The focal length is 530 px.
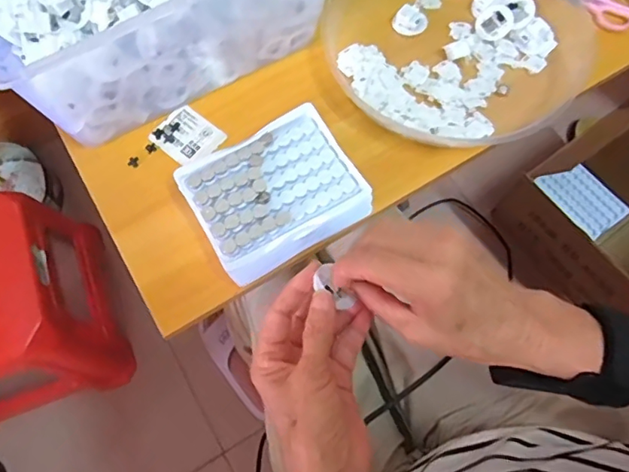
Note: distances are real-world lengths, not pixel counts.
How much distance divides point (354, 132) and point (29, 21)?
11.20 inches

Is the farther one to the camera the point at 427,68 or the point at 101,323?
the point at 101,323

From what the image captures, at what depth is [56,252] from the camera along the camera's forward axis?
0.938 meters

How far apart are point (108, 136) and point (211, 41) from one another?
5.16 inches

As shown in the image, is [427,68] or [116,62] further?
[427,68]

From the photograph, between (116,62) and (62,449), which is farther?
(62,449)

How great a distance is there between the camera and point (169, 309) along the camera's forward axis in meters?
0.427

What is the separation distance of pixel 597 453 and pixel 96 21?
49.2cm

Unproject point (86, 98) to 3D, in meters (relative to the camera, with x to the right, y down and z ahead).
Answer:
(-0.182, -0.110, 0.408)

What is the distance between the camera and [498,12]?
512 mm

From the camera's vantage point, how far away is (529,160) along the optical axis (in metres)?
1.036

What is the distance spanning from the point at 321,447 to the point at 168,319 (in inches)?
6.93

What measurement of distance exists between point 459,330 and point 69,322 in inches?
23.05

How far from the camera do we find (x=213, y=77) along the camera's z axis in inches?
18.59

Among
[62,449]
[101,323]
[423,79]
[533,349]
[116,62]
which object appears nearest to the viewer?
[533,349]

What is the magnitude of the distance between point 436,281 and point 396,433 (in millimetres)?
319

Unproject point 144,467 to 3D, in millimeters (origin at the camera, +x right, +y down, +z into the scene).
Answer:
(-340, 459, 1054)

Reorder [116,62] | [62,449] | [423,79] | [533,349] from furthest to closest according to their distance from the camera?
[62,449] → [423,79] → [116,62] → [533,349]

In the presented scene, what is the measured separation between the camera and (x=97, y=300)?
0.829 m

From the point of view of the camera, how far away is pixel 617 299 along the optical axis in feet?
2.873

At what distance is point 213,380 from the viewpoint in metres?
0.896

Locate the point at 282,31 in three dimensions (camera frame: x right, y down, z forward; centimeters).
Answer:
(-3.0, -18.6, 47.8)

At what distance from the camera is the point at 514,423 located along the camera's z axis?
45.8 centimetres
